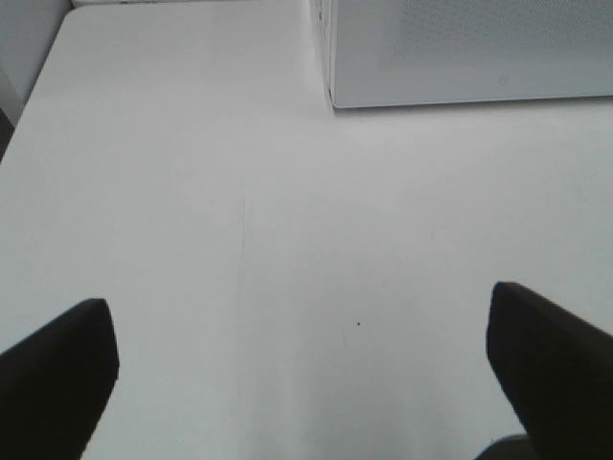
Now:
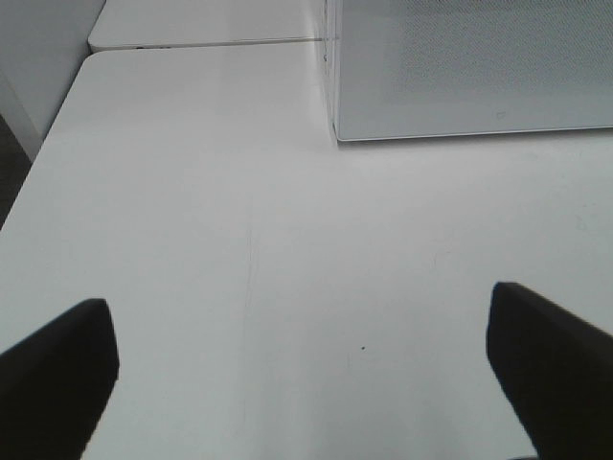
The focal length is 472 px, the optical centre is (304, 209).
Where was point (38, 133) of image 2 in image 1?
[19, 95]
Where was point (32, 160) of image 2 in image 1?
[13, 125]
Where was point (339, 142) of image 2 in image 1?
[335, 109]
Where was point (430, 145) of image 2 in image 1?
[429, 111]
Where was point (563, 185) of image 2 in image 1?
[564, 155]
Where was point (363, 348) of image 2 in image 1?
[358, 324]
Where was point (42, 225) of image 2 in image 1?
[26, 193]
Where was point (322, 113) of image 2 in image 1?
[317, 76]
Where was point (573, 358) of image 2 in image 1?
on the gripper
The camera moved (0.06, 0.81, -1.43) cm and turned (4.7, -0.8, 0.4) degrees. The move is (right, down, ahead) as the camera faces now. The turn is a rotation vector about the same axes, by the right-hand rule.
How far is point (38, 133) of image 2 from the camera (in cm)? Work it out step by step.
In image 1: (19, 95)
Lens distortion: small
Without the rotation = (19, 95) rotated by (-4.7, 0.8, -0.4) degrees = (32, 138)
Shift in x = 32 − 38 = -6 px, too small to triangulate
Depth ≈ 56.8 cm
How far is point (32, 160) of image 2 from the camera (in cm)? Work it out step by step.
In image 1: (13, 125)
Lens distortion: small
Without the rotation = (13, 125) rotated by (-4.7, 0.8, -0.4) degrees = (25, 167)
Shift in x = 25 − 32 = -7 px, too small to triangulate
Depth ≈ 57.4 cm
